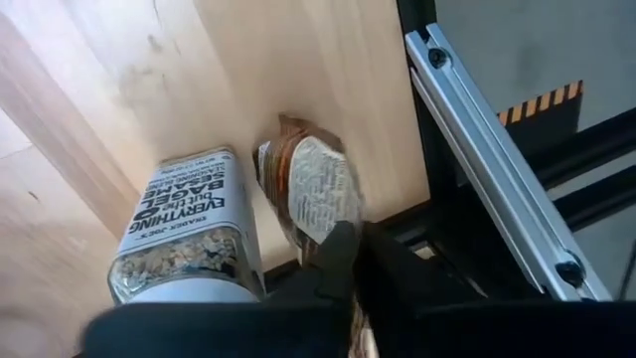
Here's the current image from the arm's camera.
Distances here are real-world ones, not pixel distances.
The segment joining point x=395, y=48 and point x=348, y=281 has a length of 13 centimetres.
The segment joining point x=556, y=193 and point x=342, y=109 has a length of 16 centimetres.
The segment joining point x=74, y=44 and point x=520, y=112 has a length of 23 centimetres.
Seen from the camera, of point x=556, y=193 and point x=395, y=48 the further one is point x=556, y=193.
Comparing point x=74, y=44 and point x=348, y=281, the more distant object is point x=74, y=44.
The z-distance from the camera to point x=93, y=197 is 16 centimetres.
